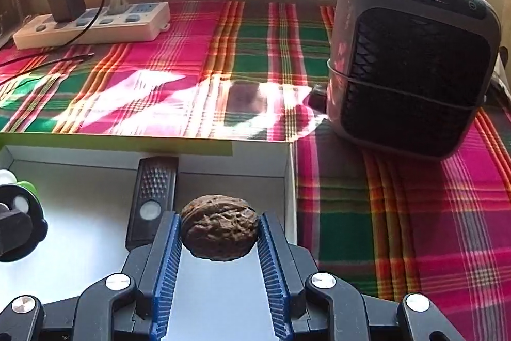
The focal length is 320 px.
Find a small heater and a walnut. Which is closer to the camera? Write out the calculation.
Small heater: at (414, 45), depth ≈ 15.8 cm
Walnut: at (219, 227), depth ≈ 10.9 cm
Depths: 10.9 < 15.8
Closer to the camera: walnut
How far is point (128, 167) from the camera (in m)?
0.230
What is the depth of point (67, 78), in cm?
34.1
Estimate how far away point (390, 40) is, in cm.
16.4
